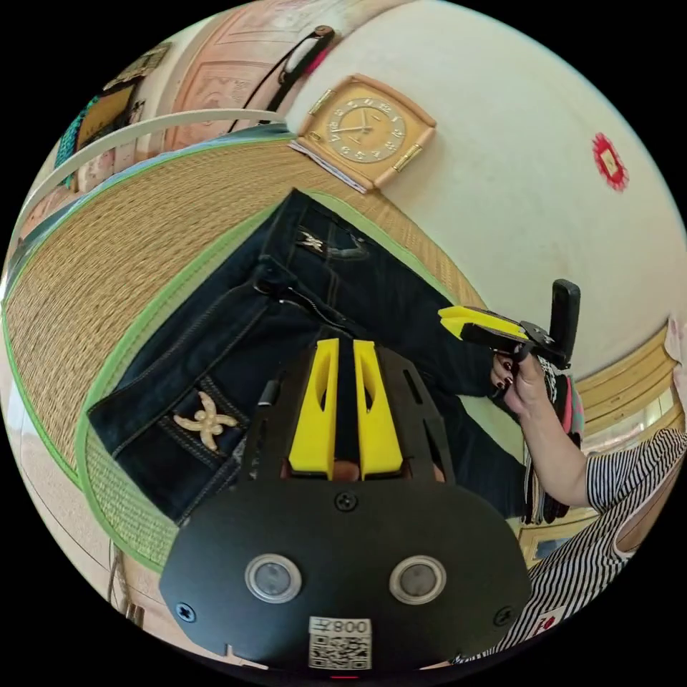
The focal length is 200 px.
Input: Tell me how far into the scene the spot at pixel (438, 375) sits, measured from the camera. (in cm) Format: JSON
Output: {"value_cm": 37.3}
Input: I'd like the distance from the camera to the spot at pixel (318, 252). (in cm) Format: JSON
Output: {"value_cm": 29.8}
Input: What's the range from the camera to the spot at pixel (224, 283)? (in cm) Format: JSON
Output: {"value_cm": 20.1}
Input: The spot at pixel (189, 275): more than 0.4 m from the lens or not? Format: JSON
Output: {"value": false}
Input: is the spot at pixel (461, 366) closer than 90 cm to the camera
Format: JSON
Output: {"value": true}
